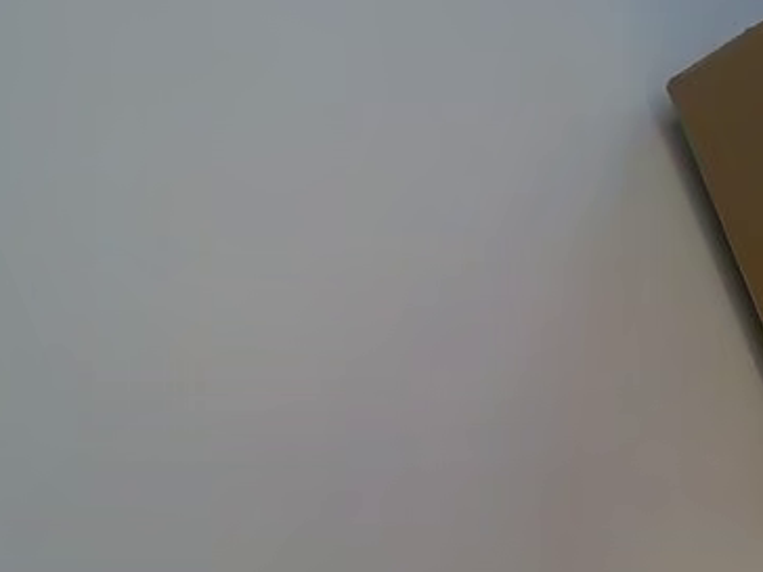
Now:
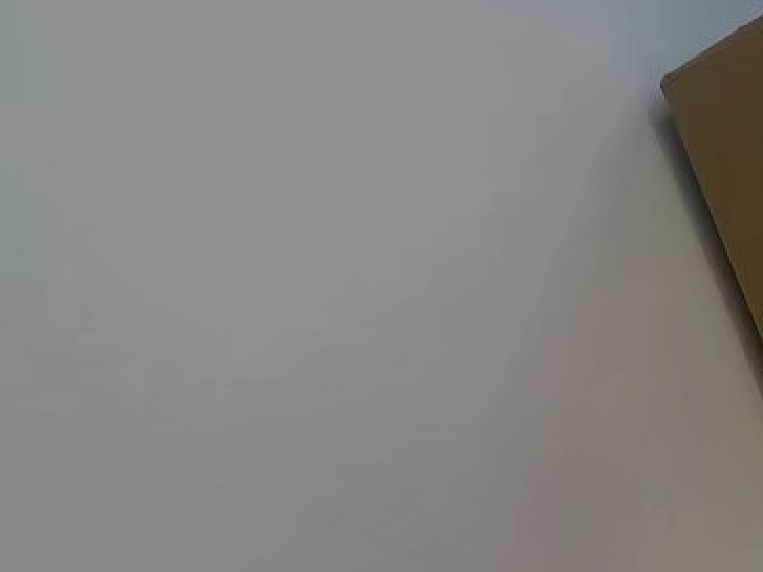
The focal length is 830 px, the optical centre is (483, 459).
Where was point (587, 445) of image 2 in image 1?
[594, 447]
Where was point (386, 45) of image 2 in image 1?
[392, 48]
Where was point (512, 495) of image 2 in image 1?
[518, 497]
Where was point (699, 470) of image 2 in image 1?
[705, 472]
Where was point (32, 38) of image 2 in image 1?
[41, 44]
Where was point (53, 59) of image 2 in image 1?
[61, 65]
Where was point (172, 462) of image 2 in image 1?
[179, 464]
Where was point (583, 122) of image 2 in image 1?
[589, 125]
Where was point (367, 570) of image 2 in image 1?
out of view
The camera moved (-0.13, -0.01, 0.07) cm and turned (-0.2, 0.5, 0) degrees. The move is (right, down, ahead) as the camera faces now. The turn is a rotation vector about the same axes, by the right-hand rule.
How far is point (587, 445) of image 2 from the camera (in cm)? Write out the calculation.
Same point in image 1: (594, 447)
Lens distortion: small
Without the rotation = (594, 447) rotated by (0.2, -0.5, 0) degrees = (587, 444)
Disparity in y = 444 - 445 = -1 px, too small to triangulate
Depth by eye ≈ 66.1 cm
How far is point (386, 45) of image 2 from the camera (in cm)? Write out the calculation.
Same point in image 1: (392, 48)
Lens distortion: small
Without the rotation = (392, 48) rotated by (0.2, -0.5, 0) degrees = (384, 44)
Disparity in x = 384 - 386 = -2 px, too small to triangulate
Depth by eye ≈ 56.6 cm
